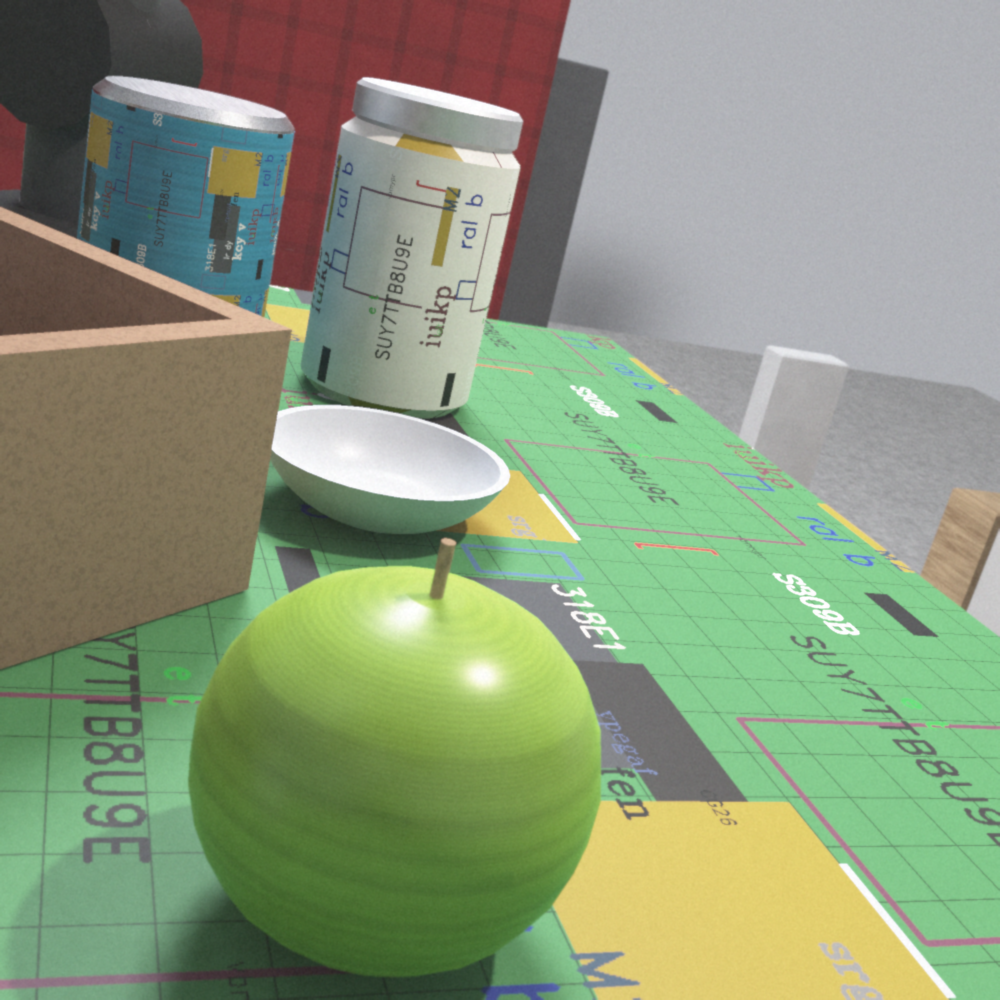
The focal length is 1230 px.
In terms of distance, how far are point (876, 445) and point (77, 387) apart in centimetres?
459.2

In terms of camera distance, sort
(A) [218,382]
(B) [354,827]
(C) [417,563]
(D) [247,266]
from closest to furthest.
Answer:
1. (B) [354,827]
2. (A) [218,382]
3. (C) [417,563]
4. (D) [247,266]

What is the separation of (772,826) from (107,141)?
324mm

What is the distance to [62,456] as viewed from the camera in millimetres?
269

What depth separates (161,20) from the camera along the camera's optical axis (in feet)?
1.840

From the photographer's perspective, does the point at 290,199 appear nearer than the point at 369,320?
No

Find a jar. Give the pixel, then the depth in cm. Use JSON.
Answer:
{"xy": [410, 249], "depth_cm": 48.8}

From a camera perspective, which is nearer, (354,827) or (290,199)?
(354,827)

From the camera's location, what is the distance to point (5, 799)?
0.238 metres

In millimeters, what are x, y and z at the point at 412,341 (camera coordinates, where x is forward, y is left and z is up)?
(502, 36, 65)

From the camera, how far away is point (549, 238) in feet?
8.900

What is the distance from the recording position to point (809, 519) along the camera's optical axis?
1.693 ft

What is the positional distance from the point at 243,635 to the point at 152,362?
0.095 m

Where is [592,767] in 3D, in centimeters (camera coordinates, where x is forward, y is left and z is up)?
(20.7, -1.6, -4.5)

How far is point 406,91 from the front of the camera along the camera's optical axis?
0.481 meters

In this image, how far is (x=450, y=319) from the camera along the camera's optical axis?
1.658ft

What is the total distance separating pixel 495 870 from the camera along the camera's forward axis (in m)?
0.190
